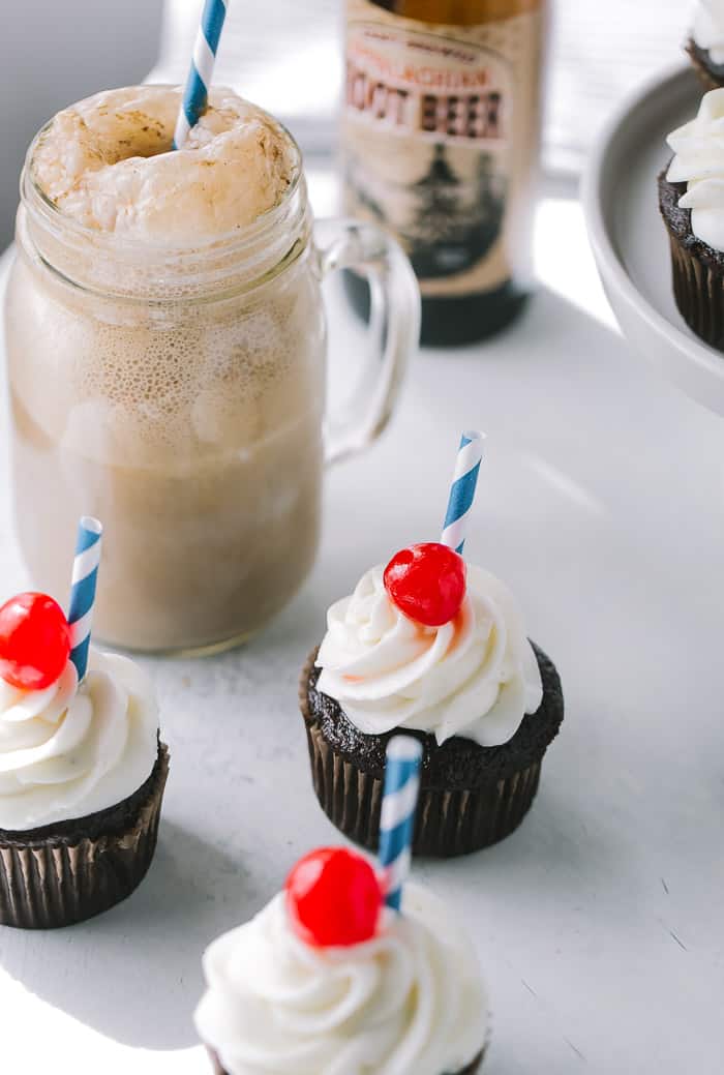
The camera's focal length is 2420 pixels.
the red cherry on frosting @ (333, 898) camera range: 0.539m
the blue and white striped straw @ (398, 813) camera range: 0.534m
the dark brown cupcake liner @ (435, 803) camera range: 0.633m
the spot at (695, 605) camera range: 0.729m
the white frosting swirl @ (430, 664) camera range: 0.615m
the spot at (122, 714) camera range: 0.610m
